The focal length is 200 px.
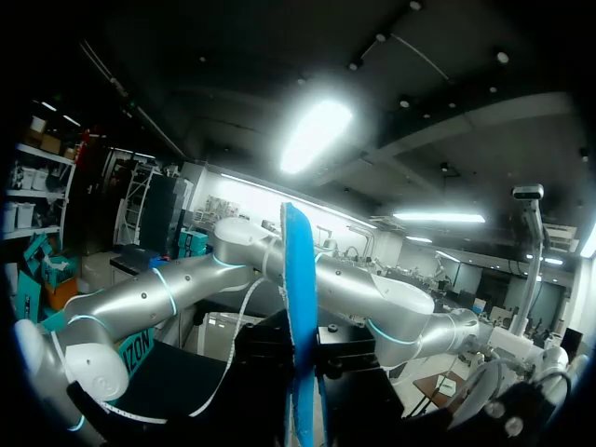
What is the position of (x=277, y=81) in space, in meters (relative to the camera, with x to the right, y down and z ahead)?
(-0.276, -1.434, 1.491)

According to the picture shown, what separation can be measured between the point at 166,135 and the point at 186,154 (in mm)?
763

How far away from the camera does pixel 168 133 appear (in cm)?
272.8

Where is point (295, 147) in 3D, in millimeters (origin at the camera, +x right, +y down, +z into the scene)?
(-114, -952, 2143)

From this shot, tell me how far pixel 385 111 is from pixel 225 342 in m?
2.588

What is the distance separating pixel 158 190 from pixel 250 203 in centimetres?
275.0

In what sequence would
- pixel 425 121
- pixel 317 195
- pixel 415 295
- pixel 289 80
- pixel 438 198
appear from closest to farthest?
pixel 415 295, pixel 425 121, pixel 289 80, pixel 438 198, pixel 317 195

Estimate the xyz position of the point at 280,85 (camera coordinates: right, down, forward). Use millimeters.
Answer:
(-243, -1417, 1536)

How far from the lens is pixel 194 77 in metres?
1.410

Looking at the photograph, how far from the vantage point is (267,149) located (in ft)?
9.982

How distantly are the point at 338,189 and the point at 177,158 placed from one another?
375.9 cm

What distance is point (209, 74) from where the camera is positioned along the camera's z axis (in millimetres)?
1399

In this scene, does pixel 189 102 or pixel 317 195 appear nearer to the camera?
pixel 189 102

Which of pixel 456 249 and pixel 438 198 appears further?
pixel 456 249

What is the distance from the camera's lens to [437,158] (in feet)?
6.274

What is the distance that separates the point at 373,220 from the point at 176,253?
3.920 m

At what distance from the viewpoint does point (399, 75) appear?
1.042m

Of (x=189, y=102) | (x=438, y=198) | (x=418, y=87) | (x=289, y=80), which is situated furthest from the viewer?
(x=438, y=198)

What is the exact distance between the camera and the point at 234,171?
3.745m

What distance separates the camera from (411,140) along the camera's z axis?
1.540 metres

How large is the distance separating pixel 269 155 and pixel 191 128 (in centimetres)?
158.5

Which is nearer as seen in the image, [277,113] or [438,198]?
[277,113]

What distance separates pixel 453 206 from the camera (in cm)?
262.0
